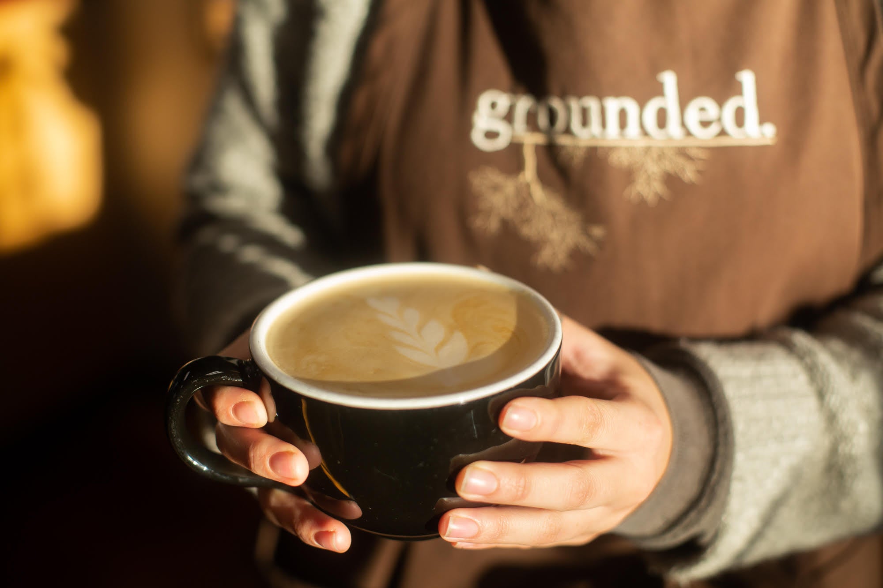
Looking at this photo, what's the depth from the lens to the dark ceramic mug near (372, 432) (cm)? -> The dark ceramic mug near (372, 432) sits 27.9 cm from the camera.
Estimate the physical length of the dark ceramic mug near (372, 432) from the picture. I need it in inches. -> Judging from the image, the dark ceramic mug near (372, 432) is about 5.4 in long.
